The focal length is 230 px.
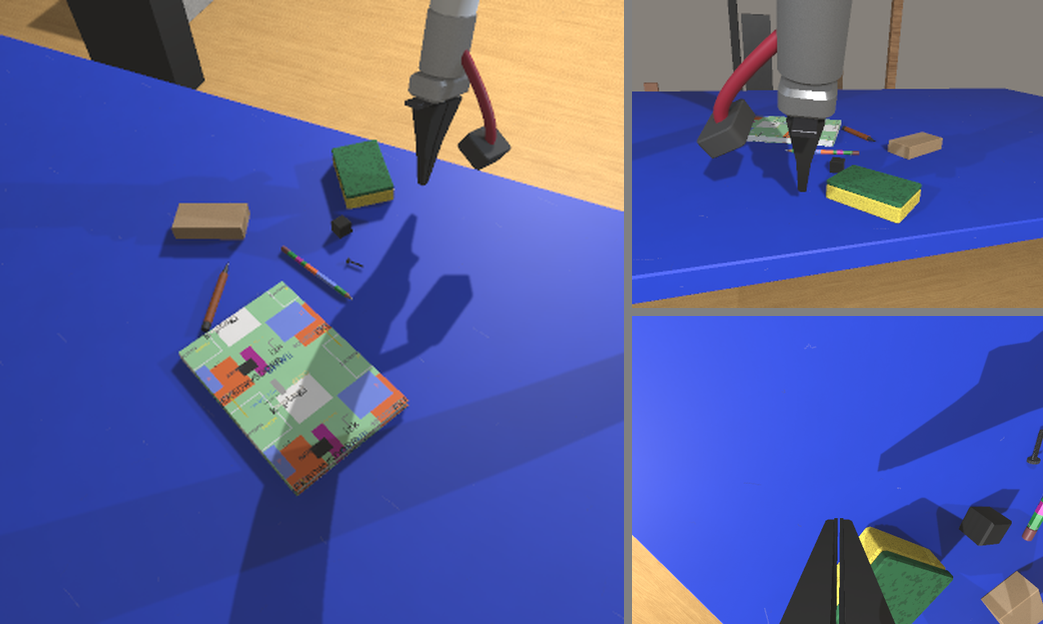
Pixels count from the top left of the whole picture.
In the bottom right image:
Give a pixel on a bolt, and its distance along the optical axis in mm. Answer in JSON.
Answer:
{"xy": [1033, 457], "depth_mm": 154}

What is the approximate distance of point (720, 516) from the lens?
0.341 feet

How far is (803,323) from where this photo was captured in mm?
81

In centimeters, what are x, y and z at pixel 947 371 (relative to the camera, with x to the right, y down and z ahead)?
(5.2, -4.7, 10.8)

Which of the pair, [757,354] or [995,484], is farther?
[995,484]

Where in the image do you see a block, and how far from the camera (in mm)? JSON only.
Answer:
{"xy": [985, 525], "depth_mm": 150}

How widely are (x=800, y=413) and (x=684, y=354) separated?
4.3 centimetres

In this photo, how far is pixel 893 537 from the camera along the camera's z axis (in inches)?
5.61

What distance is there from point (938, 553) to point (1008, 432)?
99 mm

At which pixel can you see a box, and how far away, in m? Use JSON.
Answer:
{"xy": [1015, 601], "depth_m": 0.225}

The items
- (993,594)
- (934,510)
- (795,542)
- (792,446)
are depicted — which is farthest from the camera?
(993,594)

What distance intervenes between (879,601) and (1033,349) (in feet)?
0.476

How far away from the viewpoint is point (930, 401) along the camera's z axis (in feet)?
0.369

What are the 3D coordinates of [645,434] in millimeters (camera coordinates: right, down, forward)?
(-68, -13, 81)

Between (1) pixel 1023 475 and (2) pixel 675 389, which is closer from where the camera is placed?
(2) pixel 675 389

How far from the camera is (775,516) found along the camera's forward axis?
114 millimetres

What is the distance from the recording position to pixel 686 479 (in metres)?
0.092

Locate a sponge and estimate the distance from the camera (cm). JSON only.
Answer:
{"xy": [903, 574], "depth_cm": 12.6}

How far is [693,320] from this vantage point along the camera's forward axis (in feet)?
0.234

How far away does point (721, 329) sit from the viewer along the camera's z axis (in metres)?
0.075

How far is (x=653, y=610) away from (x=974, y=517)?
1.608m
